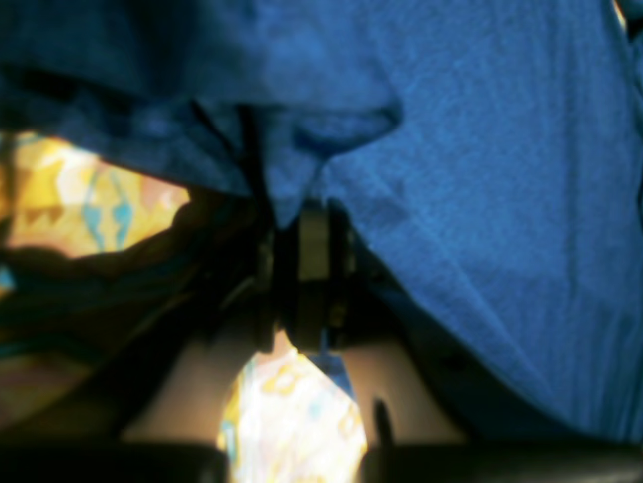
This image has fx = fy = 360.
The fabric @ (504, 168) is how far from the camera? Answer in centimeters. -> 22.2
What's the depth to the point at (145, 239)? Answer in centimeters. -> 10.5
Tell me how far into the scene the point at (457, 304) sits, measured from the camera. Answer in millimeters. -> 204
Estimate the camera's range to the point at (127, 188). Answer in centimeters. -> 10.2
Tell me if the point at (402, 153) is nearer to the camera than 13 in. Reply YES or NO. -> YES
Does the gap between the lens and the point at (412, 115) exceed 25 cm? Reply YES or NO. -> NO
